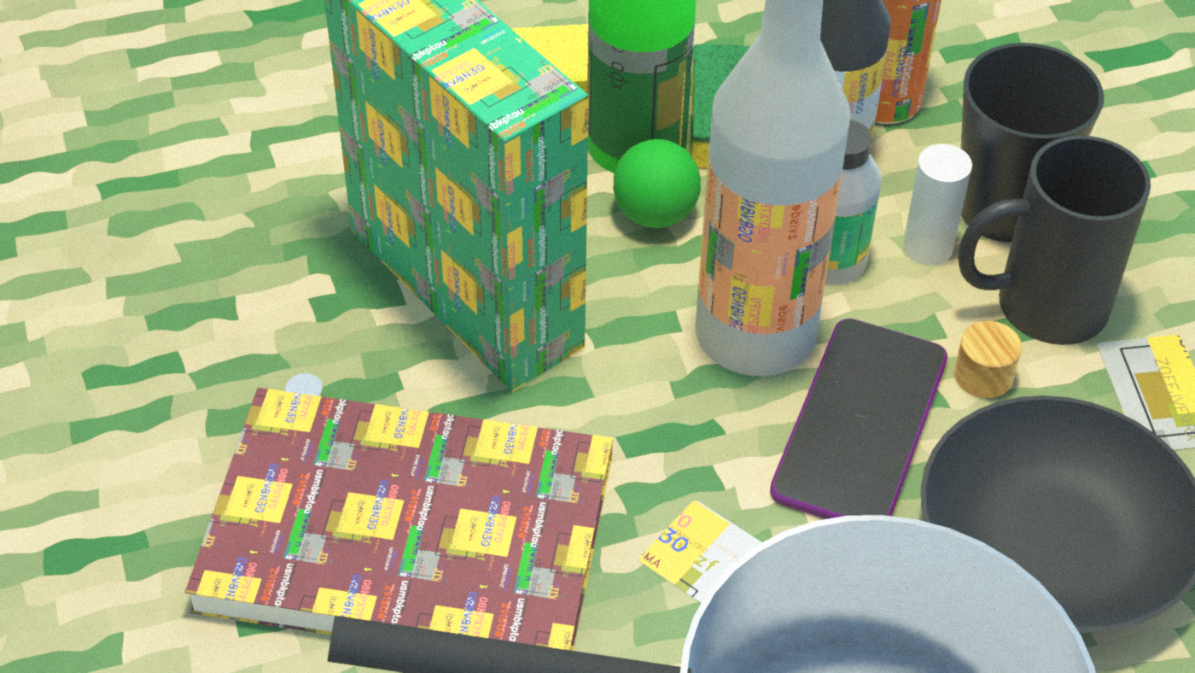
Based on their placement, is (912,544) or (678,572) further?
(678,572)

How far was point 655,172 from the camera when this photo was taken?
49.30 inches

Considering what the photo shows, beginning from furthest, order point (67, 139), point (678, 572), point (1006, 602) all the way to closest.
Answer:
point (67, 139), point (678, 572), point (1006, 602)

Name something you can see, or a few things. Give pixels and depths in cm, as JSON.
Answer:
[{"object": "cup", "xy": [1022, 104], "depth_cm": 128.4}, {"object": "bowl", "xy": [1071, 504], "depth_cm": 115.2}]

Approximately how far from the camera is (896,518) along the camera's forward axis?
1.009 metres

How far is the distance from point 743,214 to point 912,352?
172mm

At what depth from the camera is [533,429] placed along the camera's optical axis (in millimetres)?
1160

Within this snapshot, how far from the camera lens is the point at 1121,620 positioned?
108.3 centimetres

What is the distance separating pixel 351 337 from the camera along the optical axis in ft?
4.038

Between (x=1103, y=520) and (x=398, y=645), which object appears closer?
(x=398, y=645)

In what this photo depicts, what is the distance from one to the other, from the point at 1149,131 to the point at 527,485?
0.524 metres

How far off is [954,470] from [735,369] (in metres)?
0.150

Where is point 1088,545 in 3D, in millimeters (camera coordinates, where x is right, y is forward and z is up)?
(280, 1134, -119)

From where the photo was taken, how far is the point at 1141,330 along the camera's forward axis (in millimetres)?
1244

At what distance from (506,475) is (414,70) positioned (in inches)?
9.26

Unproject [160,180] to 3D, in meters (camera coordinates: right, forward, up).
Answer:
(-0.288, 1.315, 0.103)

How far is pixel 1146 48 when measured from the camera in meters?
1.413

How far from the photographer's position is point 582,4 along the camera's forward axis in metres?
1.435
